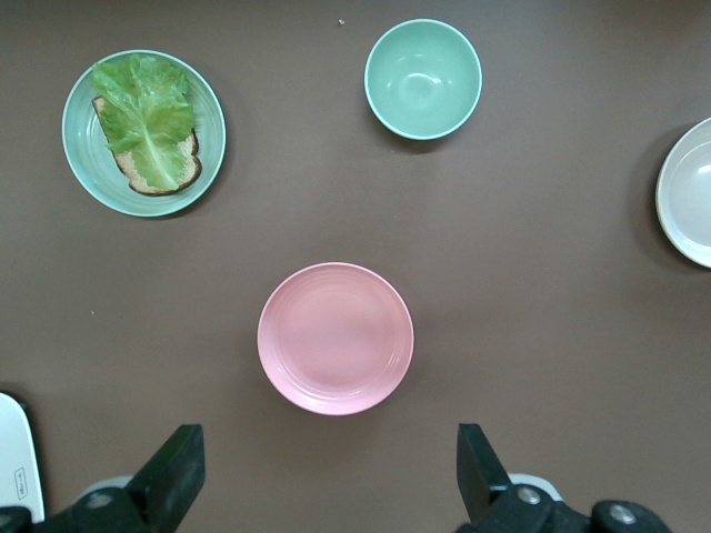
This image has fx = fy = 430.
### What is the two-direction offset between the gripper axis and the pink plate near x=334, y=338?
left: 2.2 cm / down: 6.1 cm

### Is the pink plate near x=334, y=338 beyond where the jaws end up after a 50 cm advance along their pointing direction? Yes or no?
no

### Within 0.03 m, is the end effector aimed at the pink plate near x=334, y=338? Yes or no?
no

